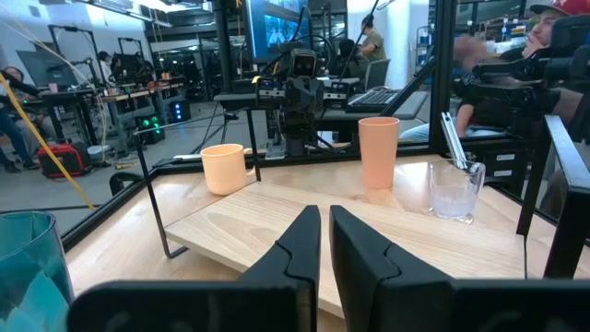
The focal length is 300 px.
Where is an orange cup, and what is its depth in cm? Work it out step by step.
Location: (378, 128)
Opposite edges: (361, 153), (395, 153)
Apparent size = 395 - 361 = 34 px
Physical size ≈ 6.4 cm
Depth = focal length * physical size / apparent size = 300 * 6.4 / 34 = 56.5 cm
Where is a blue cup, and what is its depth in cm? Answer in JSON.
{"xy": [35, 285], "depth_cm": 17.7}
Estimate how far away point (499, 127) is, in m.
0.914
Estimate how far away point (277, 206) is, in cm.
44.5
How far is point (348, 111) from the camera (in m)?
1.045
